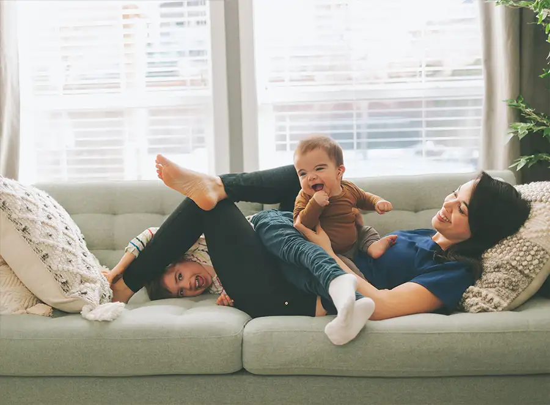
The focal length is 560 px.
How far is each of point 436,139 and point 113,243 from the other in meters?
1.75

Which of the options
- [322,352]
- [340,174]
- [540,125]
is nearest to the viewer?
[322,352]

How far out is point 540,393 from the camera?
5.35 ft

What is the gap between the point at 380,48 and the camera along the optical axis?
296cm

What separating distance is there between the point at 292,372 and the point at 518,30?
6.63ft

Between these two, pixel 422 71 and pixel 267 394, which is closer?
pixel 267 394

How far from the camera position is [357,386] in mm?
1646

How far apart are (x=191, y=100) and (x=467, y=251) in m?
1.81

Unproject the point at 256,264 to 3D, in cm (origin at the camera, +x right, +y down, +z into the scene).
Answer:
(-6, 21, 189)

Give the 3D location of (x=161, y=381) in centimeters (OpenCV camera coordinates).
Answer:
(-34, 54, 169)

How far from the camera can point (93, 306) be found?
1791 millimetres

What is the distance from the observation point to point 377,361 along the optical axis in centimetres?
160

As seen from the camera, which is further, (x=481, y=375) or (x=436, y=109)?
(x=436, y=109)

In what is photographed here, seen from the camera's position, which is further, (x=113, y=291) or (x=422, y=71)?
(x=422, y=71)

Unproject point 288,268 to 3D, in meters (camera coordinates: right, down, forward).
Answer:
(0.04, 0.22, 1.86)

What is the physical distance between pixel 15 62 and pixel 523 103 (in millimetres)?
2539

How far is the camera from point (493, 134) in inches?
109

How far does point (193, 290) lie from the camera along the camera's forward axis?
2.14m

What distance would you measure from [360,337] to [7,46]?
237cm

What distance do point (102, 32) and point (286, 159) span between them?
4.02 feet

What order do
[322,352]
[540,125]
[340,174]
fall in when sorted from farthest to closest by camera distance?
[540,125] → [340,174] → [322,352]

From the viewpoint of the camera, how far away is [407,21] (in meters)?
2.94

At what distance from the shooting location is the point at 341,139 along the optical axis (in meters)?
3.03
